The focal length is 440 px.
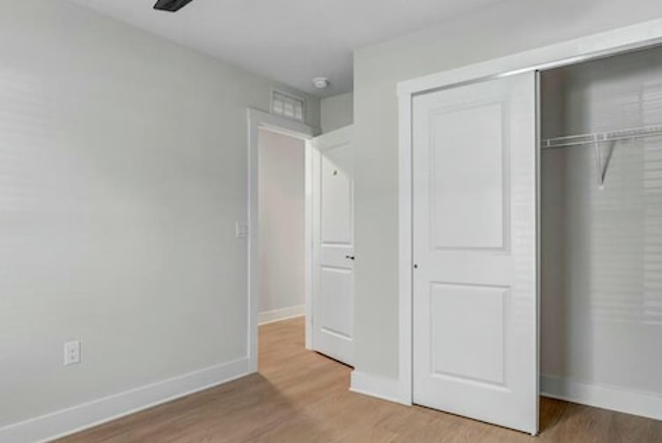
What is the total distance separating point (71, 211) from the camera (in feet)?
8.15

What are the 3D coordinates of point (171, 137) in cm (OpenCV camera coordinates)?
(-108, -56, 301)

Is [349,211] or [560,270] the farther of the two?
[349,211]

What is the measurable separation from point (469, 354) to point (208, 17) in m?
2.55

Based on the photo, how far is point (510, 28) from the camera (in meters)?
2.60

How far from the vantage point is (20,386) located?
7.32ft

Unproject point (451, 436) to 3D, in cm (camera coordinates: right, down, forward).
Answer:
(66, 118, 239)

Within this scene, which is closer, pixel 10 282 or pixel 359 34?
pixel 10 282

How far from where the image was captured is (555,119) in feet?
10.1

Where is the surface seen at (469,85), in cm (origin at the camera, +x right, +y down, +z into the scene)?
(83, -80, 271)

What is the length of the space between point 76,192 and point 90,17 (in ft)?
3.35

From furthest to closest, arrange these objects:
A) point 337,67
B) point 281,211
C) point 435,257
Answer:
point 281,211, point 337,67, point 435,257

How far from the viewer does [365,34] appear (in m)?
2.98

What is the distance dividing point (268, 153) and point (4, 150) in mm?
3578

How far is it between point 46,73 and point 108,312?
4.51 feet

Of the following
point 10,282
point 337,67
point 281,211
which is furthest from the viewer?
point 281,211

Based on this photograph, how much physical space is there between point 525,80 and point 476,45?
0.39m

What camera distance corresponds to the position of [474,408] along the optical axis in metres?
2.60

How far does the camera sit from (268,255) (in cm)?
560

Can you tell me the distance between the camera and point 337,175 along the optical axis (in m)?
3.91

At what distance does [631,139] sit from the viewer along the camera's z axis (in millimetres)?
2784

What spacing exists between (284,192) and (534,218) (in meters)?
3.81
